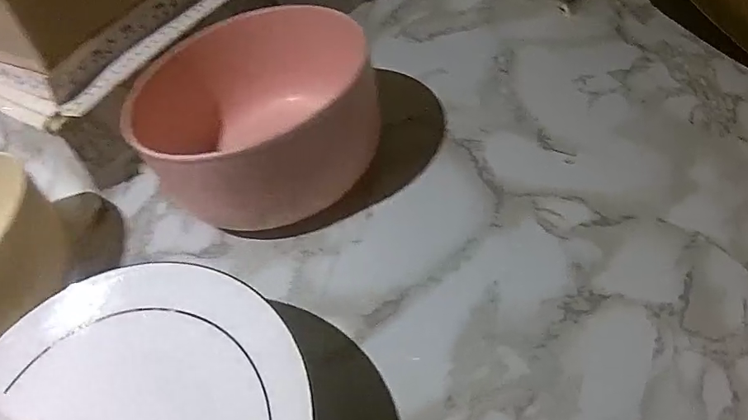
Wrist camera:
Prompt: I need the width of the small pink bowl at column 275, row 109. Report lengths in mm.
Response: 98 mm, roughly.

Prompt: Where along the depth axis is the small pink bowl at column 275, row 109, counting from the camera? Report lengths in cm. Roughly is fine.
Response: It's about 32 cm away.

